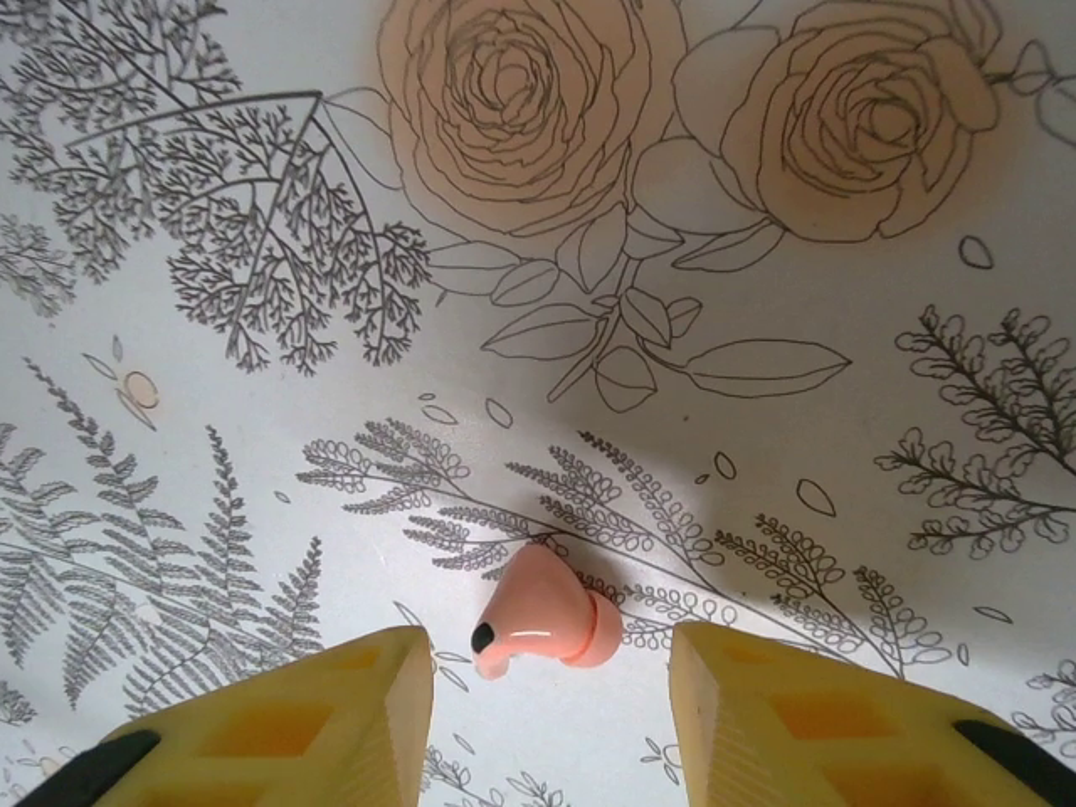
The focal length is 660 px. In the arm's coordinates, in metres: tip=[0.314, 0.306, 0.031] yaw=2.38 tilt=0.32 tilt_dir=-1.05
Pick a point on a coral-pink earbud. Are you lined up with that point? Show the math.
Coral-pink earbud: pixel (540, 612)
Where the gripper would land: (565, 620)
Error right in the picture ≈ -0.004 m
Error up in the picture ≈ 0.001 m
Picture right, in the arm's axes = (cos(yaw), sin(yaw)) = (cos(2.38), sin(2.38)) = (-0.724, 0.690)
Picture up, in the arm's axes = (-sin(yaw), cos(yaw)) = (-0.690, -0.724)
Move = error right * picture right + error up * picture up = -0.004 * (-0.724, 0.690) + 0.001 * (-0.690, -0.724) = (0.002, -0.003) m
Target = tip + move = (0.314, 0.306) + (0.002, -0.003) = (0.316, 0.303) m
Distance to move = sqrt(0.002^2 + (-0.003)^2) = 0.004 m
Lined up (within 0.02 m)? 0.004 < 0.02, so yes
